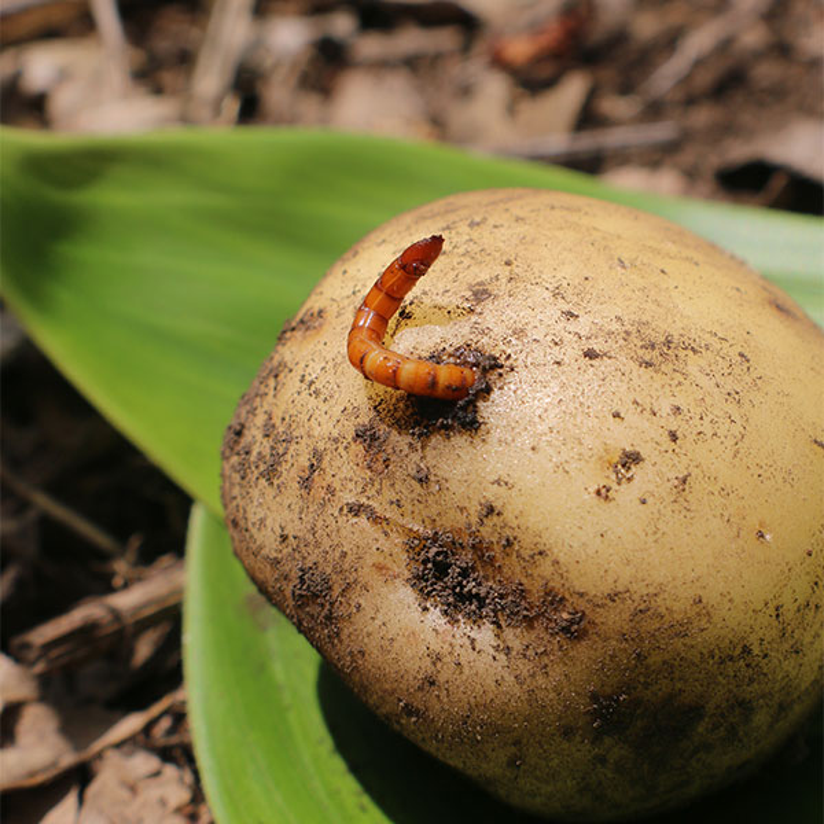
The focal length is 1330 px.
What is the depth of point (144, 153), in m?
0.14
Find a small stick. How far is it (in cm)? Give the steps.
Pixel: (592, 142)
Endpoints: (482, 149), (680, 131)
Size in pixels = √((680 − 482)² + (149 − 131)²) = 199 px
Actual size ≈ 2.9 cm
Distance from the camera = focal length × actual size ÷ size in pixels = 1330 × 2.9 ÷ 199 = 19.4 cm
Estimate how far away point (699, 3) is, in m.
0.21
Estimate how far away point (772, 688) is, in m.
0.11
